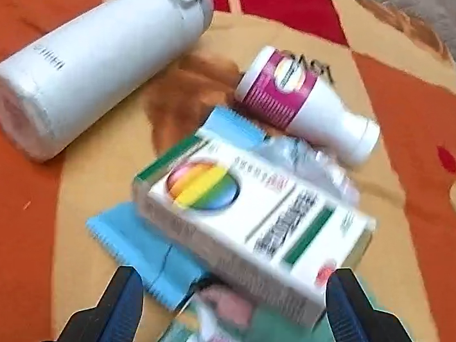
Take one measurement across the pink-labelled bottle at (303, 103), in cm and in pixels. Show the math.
Actual span ≈ 10.9 cm
Opposite edges: (244, 72), (377, 142)
Apparent span = √((377 − 244)² + (142 − 72)²) = 150 px
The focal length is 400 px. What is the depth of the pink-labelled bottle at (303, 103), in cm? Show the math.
Depth = focal length × actual span ÷ apparent span = 400 × 10.9 ÷ 150 = 29.1 cm
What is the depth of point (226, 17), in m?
0.352
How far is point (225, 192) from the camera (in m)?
0.170
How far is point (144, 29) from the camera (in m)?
0.232
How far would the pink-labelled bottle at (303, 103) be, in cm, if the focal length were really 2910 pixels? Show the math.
Depth = focal length × actual span ÷ apparent span = 2910 × 10.9 ÷ 150 = 211.5 cm
